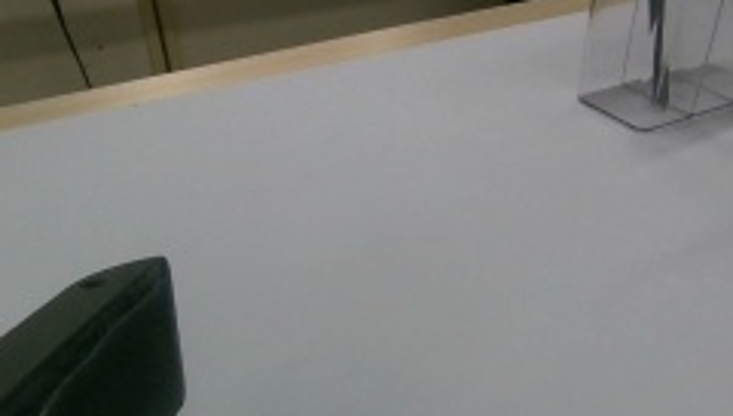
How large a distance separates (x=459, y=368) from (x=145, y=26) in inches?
55.70

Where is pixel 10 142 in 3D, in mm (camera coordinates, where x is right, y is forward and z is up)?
(-196, 384, 36)

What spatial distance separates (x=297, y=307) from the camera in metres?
0.259

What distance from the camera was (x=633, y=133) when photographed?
0.375 metres

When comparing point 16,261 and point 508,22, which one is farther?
point 508,22

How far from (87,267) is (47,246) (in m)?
0.028

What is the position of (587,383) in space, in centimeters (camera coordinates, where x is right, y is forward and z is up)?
(7.6, 22.0, -6.0)

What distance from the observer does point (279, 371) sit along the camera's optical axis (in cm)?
23.2

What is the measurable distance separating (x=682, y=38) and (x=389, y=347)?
0.796 feet

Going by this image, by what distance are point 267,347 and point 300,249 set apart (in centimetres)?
5.9

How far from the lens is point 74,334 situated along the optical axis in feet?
0.229

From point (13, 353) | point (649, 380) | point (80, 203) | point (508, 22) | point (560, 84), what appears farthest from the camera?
point (508, 22)

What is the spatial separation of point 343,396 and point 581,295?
4.15 inches

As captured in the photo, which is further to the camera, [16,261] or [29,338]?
[16,261]

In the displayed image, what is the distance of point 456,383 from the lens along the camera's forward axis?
0.224 m

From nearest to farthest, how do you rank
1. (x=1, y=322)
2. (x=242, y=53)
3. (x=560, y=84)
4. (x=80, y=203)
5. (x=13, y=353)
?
1. (x=13, y=353)
2. (x=1, y=322)
3. (x=80, y=203)
4. (x=560, y=84)
5. (x=242, y=53)

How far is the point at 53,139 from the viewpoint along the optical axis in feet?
1.265

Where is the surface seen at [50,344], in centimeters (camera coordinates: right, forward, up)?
(-3.1, 6.8, -1.4)

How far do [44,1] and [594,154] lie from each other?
4.240 ft

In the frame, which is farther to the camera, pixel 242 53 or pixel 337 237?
pixel 242 53

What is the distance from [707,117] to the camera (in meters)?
0.390

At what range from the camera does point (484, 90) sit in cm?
43.2

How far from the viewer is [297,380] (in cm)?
22.8
